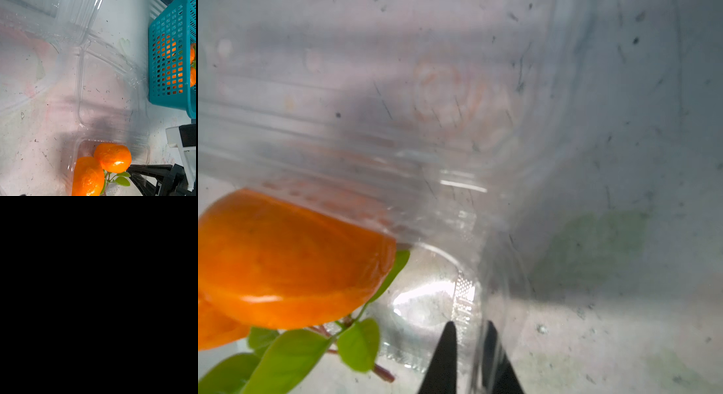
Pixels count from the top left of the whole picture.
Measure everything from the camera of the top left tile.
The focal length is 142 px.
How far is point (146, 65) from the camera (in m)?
0.368
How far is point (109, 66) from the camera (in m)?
0.286
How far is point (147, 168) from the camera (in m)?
0.269
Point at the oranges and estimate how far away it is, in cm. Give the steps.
Position in the image: (97, 172)
Endpoints: (72, 180), (103, 183)
Span in pixels = √((103 − 72)² + (183 − 180)²) = 31 px
Physical span ≈ 4.4 cm
Depth = focal length × physical span / span in pixels = 142 × 4.4 / 31 = 20.2 cm
